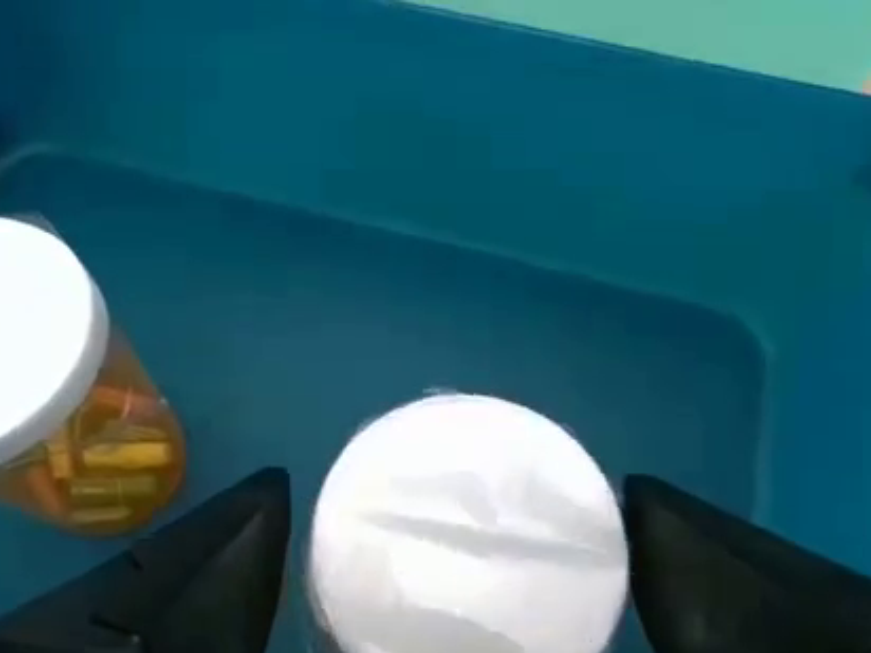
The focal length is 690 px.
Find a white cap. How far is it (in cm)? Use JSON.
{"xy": [466, 550], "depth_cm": 9.0}
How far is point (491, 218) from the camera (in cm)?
19.1
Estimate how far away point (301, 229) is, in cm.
20.3
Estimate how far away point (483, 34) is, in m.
0.147
